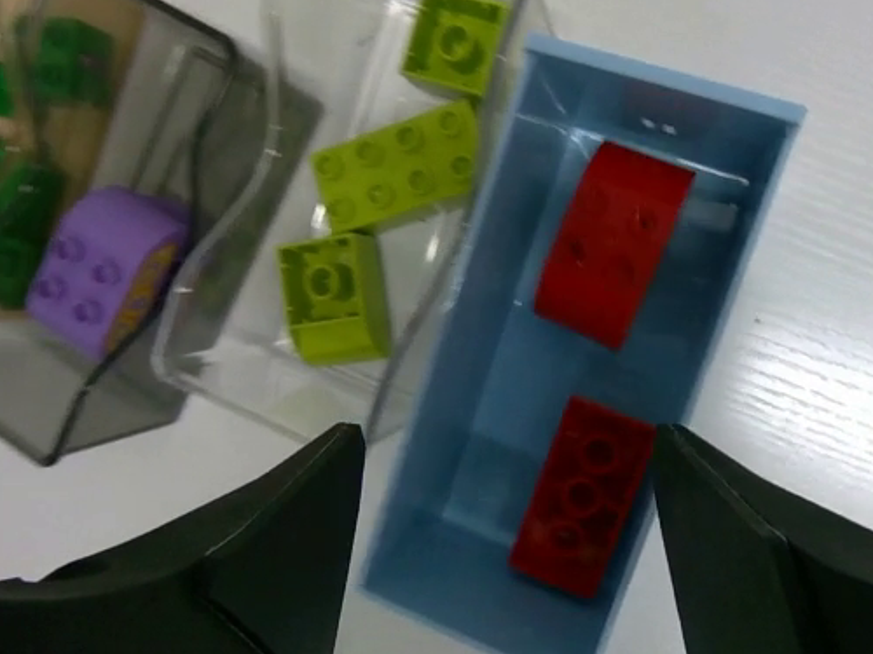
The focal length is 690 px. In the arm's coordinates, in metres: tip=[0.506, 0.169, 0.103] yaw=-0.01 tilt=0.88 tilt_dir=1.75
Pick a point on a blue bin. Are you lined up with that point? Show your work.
Blue bin: pixel (508, 368)
Going straight down, the gripper lands at: (566, 406)
Gap right in the picture ≈ -0.025 m
Gap up in the picture ≈ 0.012 m
Picture right, in the arm's axes = (cos(yaw), sin(yaw)) = (cos(-0.01), sin(-0.01)) = (1.000, -0.010)
Picture up, in the arm's axes = (-sin(yaw), cos(yaw)) = (0.010, 1.000)
Move = gap right × picture right + gap up × picture up = -0.025 × (1.000, -0.010) + 0.012 × (0.010, 1.000) = (-0.025, 0.012) m
Target = tip + move = (0.506, 0.169) + (-0.025, 0.012) = (0.481, 0.181) m
Distance to move = √((-0.025)² + 0.012²) = 0.028 m
Lined up (within 0.02 m)? 0.028 ≥ 0.02, so no
